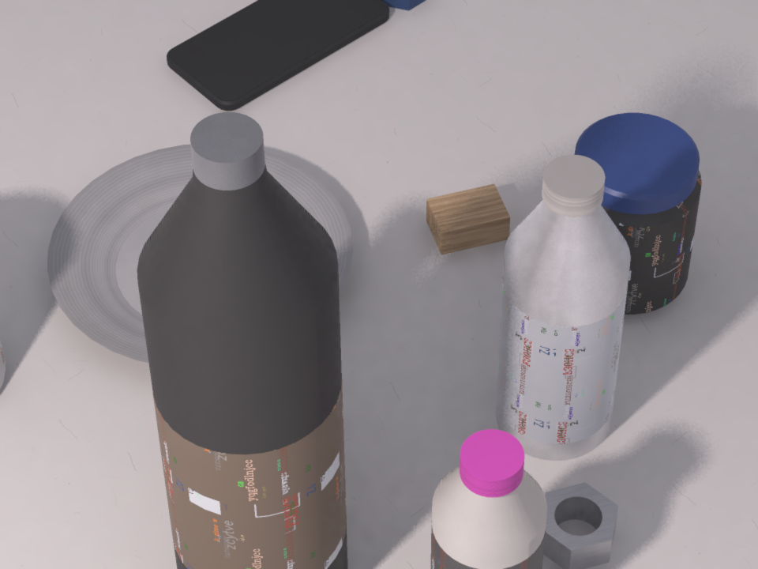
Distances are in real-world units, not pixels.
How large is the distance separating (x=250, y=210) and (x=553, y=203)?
202mm

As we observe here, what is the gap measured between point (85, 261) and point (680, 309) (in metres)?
0.34

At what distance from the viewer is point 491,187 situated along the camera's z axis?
4.122ft

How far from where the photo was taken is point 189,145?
1.29 m

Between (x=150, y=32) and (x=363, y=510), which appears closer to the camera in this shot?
(x=363, y=510)

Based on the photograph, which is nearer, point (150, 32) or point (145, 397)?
point (145, 397)

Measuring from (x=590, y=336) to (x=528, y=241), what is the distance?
61mm

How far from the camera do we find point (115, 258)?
4.069 ft

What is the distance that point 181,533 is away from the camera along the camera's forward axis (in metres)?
1.03

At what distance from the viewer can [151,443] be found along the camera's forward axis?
3.788 ft

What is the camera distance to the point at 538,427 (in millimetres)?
1126

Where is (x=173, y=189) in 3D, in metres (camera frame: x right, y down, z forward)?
(-0.124, -0.057, 1.272)

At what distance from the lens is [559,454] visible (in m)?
1.14

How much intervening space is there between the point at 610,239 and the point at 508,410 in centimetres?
13.2

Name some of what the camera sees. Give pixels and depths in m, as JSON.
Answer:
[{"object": "bottle", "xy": [489, 509], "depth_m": 0.986}]

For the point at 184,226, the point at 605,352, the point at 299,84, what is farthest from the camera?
the point at 299,84

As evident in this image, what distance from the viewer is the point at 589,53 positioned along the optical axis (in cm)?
136.4

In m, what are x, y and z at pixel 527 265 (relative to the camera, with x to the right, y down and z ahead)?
(0.074, -0.010, 1.052)
